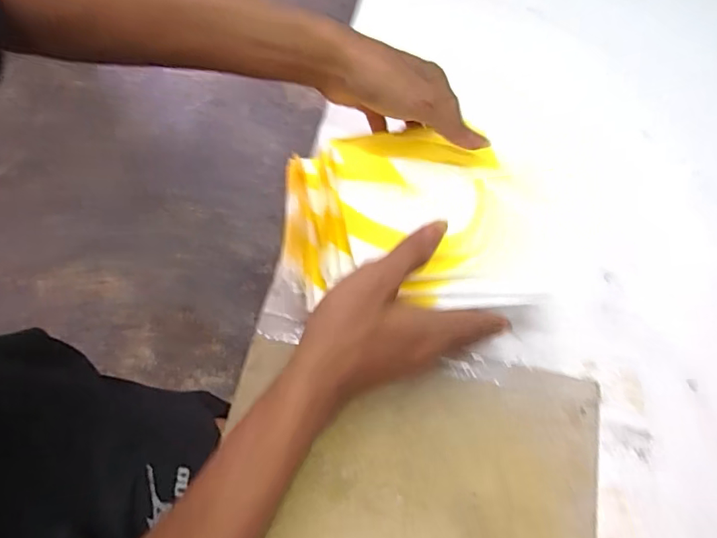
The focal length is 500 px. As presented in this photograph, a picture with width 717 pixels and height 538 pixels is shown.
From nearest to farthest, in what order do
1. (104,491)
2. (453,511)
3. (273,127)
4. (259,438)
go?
(259,438), (453,511), (104,491), (273,127)

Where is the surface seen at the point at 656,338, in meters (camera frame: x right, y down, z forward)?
(0.257, 0.060, 0.415)

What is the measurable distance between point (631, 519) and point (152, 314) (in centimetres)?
105.1

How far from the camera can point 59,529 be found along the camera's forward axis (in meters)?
0.410

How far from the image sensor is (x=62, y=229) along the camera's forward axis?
1286 mm

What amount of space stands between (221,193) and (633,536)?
1.146m

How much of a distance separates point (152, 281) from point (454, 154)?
3.246 ft

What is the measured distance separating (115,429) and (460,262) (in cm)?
35.6

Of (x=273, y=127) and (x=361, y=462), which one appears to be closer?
(x=361, y=462)

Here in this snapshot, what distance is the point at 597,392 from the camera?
1.285 ft

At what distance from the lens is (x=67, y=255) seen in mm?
1249

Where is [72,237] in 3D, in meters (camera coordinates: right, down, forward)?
(-0.706, -0.078, 1.274)

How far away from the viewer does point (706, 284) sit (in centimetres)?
43.1

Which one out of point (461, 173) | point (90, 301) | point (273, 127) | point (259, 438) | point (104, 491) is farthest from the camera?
point (273, 127)

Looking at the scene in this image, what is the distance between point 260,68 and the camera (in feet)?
1.195

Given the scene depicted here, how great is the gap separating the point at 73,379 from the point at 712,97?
71.3cm

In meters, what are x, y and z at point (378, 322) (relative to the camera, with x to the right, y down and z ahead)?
(0.012, 0.031, 0.282)

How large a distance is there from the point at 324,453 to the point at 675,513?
0.873ft

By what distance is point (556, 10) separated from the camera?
56.2 centimetres

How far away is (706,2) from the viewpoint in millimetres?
565

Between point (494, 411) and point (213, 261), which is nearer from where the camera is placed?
point (494, 411)

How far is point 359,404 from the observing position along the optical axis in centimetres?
38.2

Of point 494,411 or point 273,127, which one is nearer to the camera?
point 494,411
